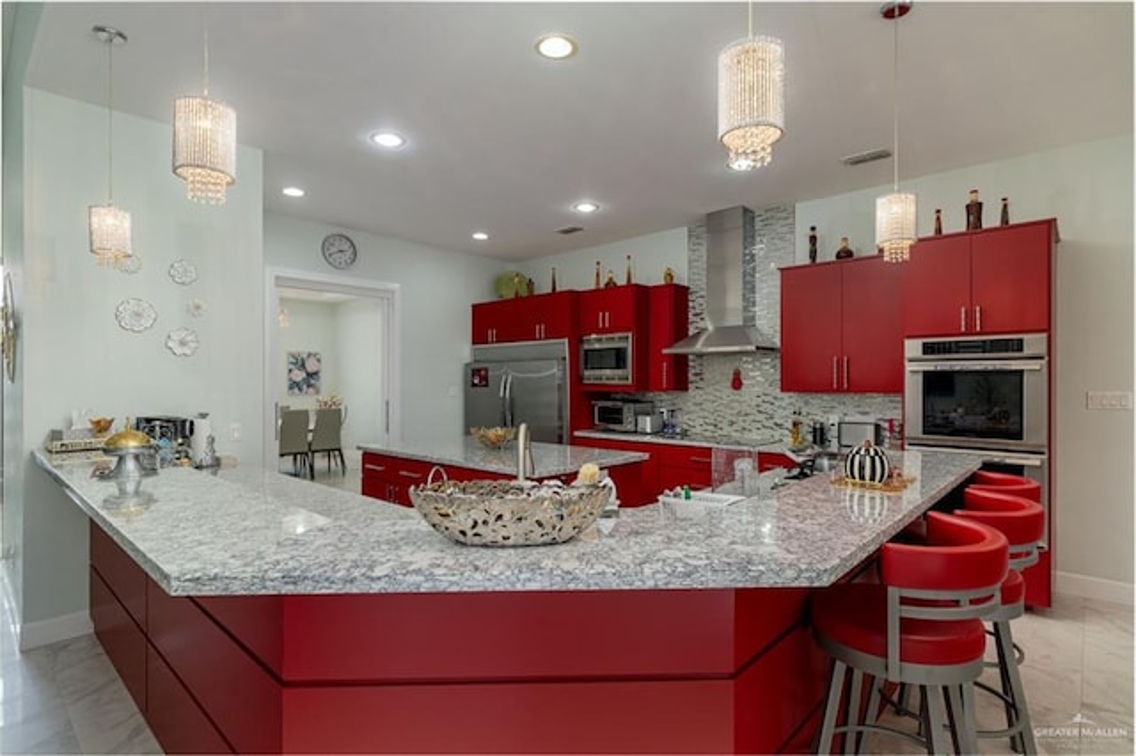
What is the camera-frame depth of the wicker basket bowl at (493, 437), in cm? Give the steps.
Edge pixels: (470, 435), (515, 435)
Actual size parallel to the image plane: about 30.5 cm
Size in the image = 515 - 470 = 45 px
Focal length: about 610 px
Distance from the camera = focal length * actual size / size in the image = 610 * 30.5 / 45 = 413.4 cm
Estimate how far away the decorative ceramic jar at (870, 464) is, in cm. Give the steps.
Edge pixels: (844, 464), (891, 464)
Actual size parallel to the image plane: about 17.5 cm
Size in the image = 891 - 844 = 47 px
Distance from the camera = focal length * actual size / size in the image = 610 * 17.5 / 47 = 227.1 cm
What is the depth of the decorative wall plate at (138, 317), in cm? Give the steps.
Edge pixels: (113, 315), (157, 315)
Actual size parallel to the image plane: about 23.4 cm
Size in the image = 157 - 113 = 44 px
Distance from the camera = focal length * actual size / size in the image = 610 * 23.4 / 44 = 324.4 cm
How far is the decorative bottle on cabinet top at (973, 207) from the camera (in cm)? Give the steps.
Edge pixels: (973, 188), (973, 230)
Actual size parallel to the image plane: about 25.8 cm
Size in the image = 230 - 188 = 42 px
Distance from the camera = focal length * actual size / size in the image = 610 * 25.8 / 42 = 374.7 cm
